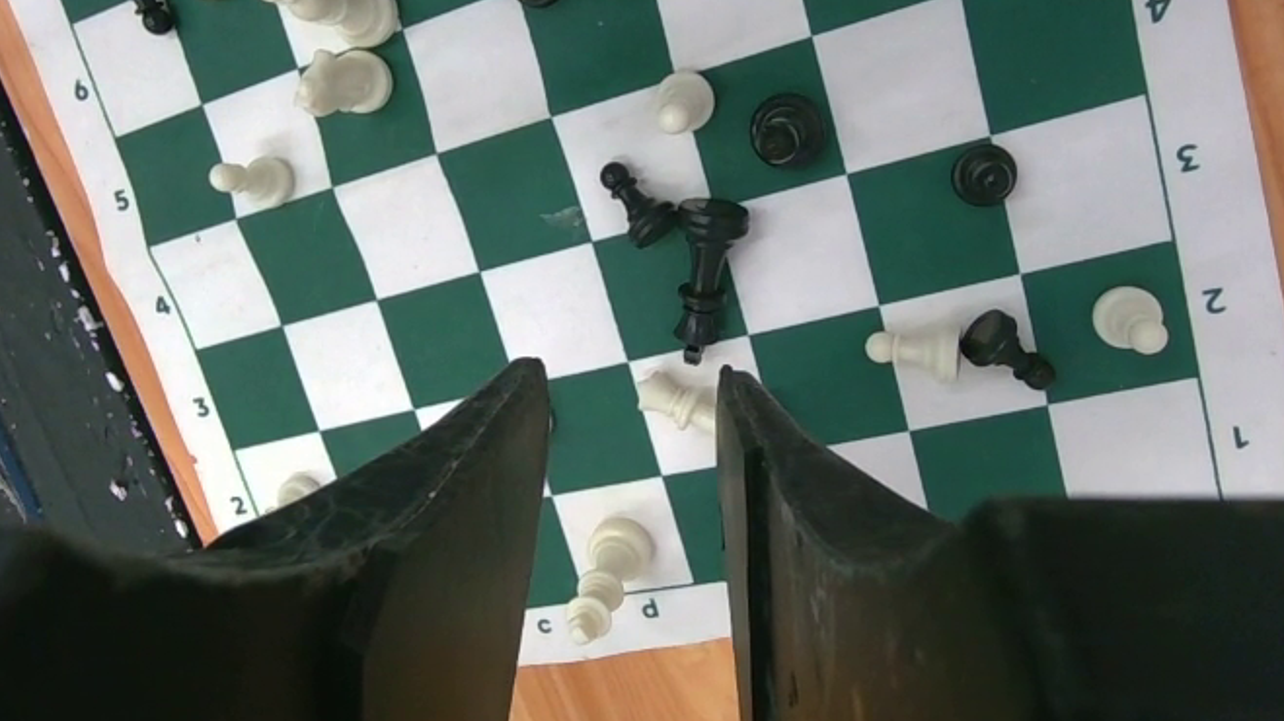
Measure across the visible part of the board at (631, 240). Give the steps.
Actual size ≈ 34.4 cm
Edges: (102, 240), (1269, 240)
Apparent size = 1269 - 102 = 1167 px
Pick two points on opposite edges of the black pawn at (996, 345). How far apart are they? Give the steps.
Actual size ≈ 2.4 cm
Edges: (973, 322), (1039, 388)
Apparent size = sqrt((1039 - 973)^2 + (388 - 322)^2) = 93 px
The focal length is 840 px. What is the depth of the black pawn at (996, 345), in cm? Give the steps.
Depth = focal length * actual size / apparent size = 840 * 2.4 / 93 = 21.7 cm
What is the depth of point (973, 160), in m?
0.210
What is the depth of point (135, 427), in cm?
29.7
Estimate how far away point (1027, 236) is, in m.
0.216
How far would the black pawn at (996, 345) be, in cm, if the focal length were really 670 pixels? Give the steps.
Depth = focal length * actual size / apparent size = 670 * 2.4 / 93 = 17.3 cm
